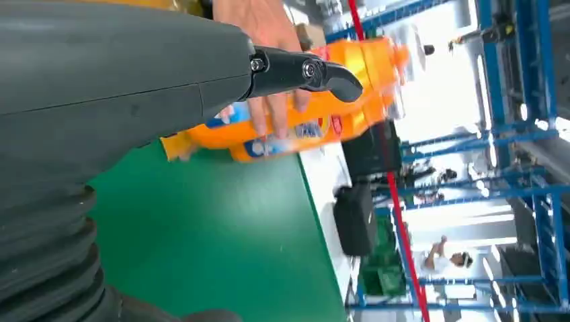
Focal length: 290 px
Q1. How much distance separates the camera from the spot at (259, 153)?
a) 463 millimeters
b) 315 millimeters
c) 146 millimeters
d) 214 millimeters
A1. a

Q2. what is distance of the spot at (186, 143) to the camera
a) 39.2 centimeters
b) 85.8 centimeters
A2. a

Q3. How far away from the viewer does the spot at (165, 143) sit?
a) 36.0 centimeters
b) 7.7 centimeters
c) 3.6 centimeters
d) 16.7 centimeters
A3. a

